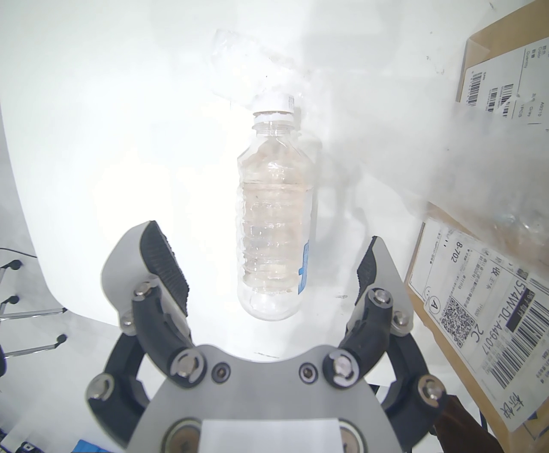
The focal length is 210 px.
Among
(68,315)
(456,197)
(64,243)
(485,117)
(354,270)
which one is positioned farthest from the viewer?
(68,315)

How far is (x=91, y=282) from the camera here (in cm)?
28.5

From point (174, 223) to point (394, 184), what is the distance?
229 mm

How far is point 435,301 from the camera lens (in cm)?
16.6

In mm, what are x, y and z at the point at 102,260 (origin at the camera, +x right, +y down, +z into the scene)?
(-223, 43, 267)

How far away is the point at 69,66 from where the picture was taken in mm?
178

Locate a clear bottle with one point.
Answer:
(274, 205)

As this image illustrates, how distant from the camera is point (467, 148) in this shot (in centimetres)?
14.5

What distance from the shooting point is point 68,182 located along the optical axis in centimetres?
22.9

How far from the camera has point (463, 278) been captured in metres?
0.14

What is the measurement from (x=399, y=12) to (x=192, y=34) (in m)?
0.16

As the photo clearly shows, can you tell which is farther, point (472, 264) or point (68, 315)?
point (68, 315)

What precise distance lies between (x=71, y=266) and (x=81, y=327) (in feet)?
5.01

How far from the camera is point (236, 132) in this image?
0.19 metres

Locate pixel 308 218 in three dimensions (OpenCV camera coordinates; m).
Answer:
(0.033, -0.007, 0.166)

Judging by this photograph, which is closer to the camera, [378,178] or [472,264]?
[472,264]

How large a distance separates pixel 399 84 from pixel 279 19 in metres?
0.11

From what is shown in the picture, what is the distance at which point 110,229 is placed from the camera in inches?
9.68
